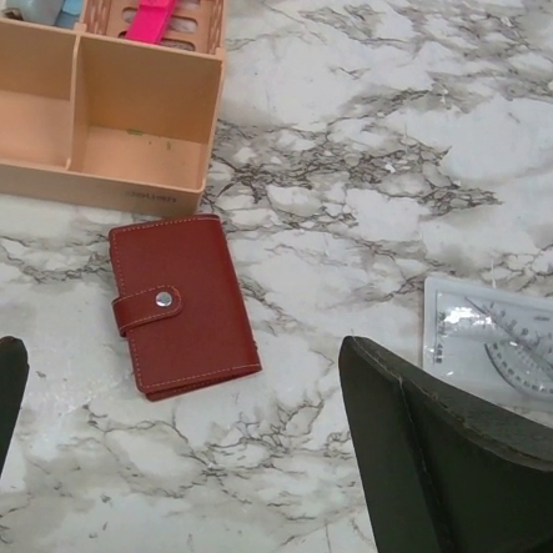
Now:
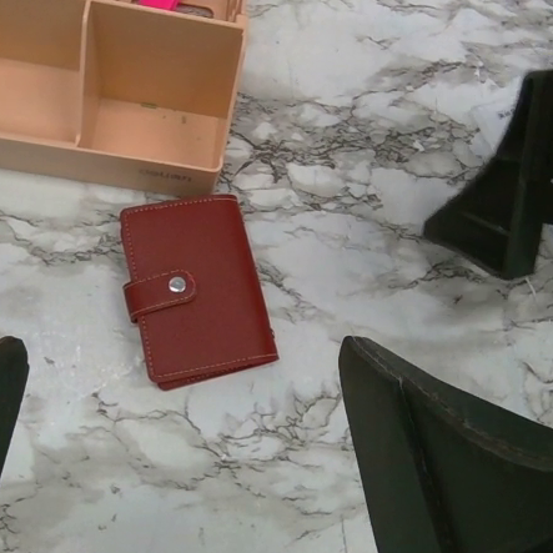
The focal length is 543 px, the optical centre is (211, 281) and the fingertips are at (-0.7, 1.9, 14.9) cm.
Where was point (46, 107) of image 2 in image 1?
[39, 134]
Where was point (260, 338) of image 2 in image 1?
[244, 349]
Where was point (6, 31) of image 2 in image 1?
[1, 64]
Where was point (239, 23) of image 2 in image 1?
[218, 55]
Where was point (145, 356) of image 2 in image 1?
[134, 368]
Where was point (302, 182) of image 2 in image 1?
[281, 203]
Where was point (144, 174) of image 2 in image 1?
[131, 195]
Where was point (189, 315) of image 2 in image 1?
[175, 328]
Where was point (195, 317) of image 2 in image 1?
[181, 330]
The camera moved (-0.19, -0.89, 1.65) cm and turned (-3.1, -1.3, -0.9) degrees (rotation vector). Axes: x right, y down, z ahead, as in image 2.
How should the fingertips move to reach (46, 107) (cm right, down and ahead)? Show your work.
In image 1: (39, 134)
Lens distortion: small
Without the rotation = (39, 134) rotated by (3.1, 1.3, 0.9) degrees = (52, 100)
Disparity in y = 100 - 107 = -7 px, too small to triangulate
Depth by eye ≈ 32.2 cm
Right of the camera = (x - centre x) · depth / focal length = (46 - 211) · 32.2 / 543 = -9.8 cm
Down from the camera = (y - centre y) · depth / focal length = (107 - 281) · 32.2 / 543 = -10.3 cm
From the fingertips = (right, down, depth) - fingertips = (-9.8, -10.3, 32.2) - (-0.7, 1.9, 14.9) = (-9.1, -12.2, 17.3) cm
Between the fingers? no
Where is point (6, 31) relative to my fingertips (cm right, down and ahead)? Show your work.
In image 1: (1, 64)
Lens distortion: small
Without the rotation = (1, 64) rotated by (3.1, 1.3, 0.9) degrees = (14, 28)
Disparity in x = 14 - 6 = 8 px, too small to triangulate
Depth by eye ≈ 30.2 cm
Right of the camera = (x - centre x) · depth / focal length = (6 - 211) · 30.2 / 543 = -11.4 cm
Down from the camera = (y - centre y) · depth / focal length = (31 - 281) · 30.2 / 543 = -13.9 cm
From the fingertips = (right, down, depth) - fingertips = (-11.4, -13.9, 30.2) - (-0.7, 1.9, 14.9) = (-10.7, -15.8, 15.3) cm
Between the fingers? no
